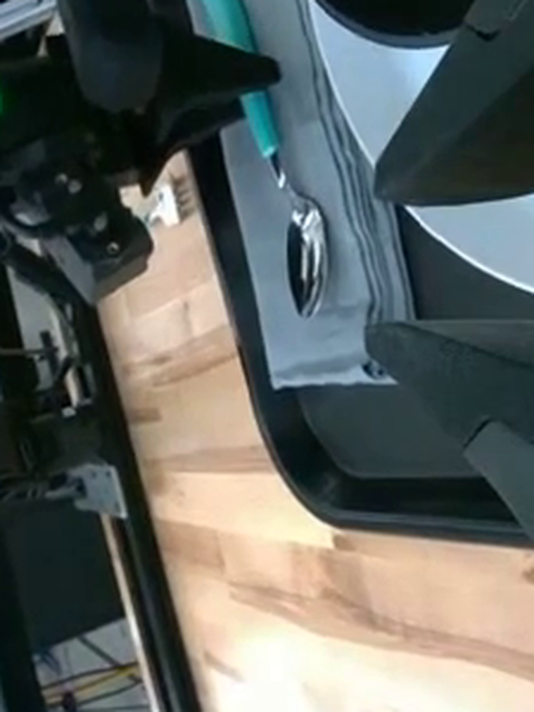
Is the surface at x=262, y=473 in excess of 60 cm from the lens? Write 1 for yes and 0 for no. 0
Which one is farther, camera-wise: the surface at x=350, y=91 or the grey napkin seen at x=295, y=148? grey napkin seen at x=295, y=148
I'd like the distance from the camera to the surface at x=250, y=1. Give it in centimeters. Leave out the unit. 37.8
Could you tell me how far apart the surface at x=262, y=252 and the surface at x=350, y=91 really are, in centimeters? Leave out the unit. 14.5
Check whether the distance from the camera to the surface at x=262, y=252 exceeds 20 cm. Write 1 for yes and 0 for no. 1
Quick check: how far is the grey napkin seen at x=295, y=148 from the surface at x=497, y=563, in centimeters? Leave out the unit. 21.0
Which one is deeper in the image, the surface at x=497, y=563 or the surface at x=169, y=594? surface at x=169, y=594
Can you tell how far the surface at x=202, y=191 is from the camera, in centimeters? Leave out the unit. 43.5
